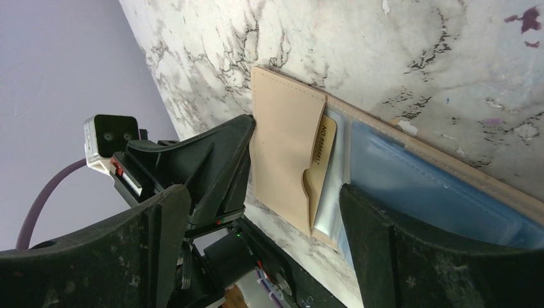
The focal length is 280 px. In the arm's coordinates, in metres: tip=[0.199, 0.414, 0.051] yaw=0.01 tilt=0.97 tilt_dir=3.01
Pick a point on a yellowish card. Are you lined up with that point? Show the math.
Yellowish card: pixel (321, 160)
Going straight down, the gripper lands at: (306, 167)
Offset right in the image ≈ 0.006 m
Offset up in the image ≈ 0.008 m
Image right, in the arm's axes = (cos(yaw), sin(yaw)) = (cos(0.01), sin(0.01)) = (1.000, 0.010)
Image up, in the arm's axes = (-sin(yaw), cos(yaw)) = (-0.010, 1.000)
Move = offset right × image right + offset up × image up = 0.006 × (1.000, 0.010) + 0.008 × (-0.010, 1.000) = (0.006, 0.008) m
Target = tip + move = (0.199, 0.414) + (0.006, 0.008) = (0.205, 0.422) m
Distance to move = √(0.006² + 0.008²) = 0.010 m
Lined up (within 0.02 m)? 0.010 < 0.02, so yes
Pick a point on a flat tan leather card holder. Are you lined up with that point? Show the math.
Flat tan leather card holder: pixel (285, 147)
Going straight down, the gripper lands at: (306, 167)
Offset right in the image ≈ -0.019 m
Offset up in the image ≈ 0.002 m
Image right, in the arm's axes = (cos(yaw), sin(yaw)) = (cos(0.01), sin(0.01)) = (1.000, 0.010)
Image up, in the arm's axes = (-sin(yaw), cos(yaw)) = (-0.010, 1.000)
Move = offset right × image right + offset up × image up = -0.019 × (1.000, 0.010) + 0.002 × (-0.010, 1.000) = (-0.019, 0.002) m
Target = tip + move = (0.199, 0.414) + (-0.019, 0.002) = (0.180, 0.416) m
Distance to move = √((-0.019)² + 0.002²) = 0.019 m
Lined up (within 0.02 m)? 0.019 < 0.02, so yes
